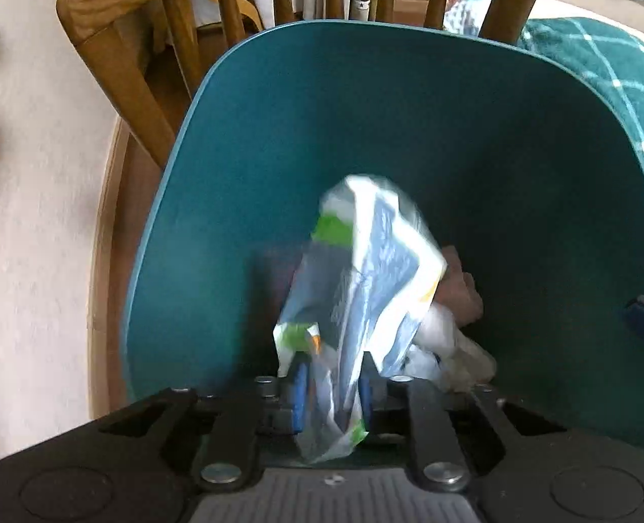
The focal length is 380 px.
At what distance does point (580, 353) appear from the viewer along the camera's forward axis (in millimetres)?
180

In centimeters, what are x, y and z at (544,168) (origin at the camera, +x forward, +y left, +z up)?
(21.3, -14.5, 6.2)

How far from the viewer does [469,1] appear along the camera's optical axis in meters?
0.577

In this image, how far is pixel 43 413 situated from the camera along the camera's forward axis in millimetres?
546

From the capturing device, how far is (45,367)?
0.585 meters

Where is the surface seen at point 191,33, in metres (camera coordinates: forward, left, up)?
(0.309, 0.131, 0.226)

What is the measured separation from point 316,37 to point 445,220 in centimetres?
19.5

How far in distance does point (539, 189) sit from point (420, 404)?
0.205 m

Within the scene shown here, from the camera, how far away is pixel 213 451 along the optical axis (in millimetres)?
64

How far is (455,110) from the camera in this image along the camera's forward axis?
0.221 meters

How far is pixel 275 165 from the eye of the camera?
0.782 ft

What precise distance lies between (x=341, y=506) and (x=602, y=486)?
1.77 inches

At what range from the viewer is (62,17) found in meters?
0.204

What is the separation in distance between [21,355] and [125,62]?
56.3 centimetres

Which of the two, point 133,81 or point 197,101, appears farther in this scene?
point 133,81

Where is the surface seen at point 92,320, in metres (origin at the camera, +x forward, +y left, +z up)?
(0.797, 0.564, -0.141)

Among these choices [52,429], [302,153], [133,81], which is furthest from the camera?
[52,429]

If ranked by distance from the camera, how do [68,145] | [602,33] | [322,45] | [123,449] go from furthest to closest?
[68,145]
[602,33]
[322,45]
[123,449]

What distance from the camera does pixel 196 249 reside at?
0.162m

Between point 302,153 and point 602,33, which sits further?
point 602,33

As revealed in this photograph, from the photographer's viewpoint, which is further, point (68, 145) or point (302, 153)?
point (68, 145)

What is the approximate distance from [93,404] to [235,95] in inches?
33.89

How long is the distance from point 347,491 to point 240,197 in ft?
0.577
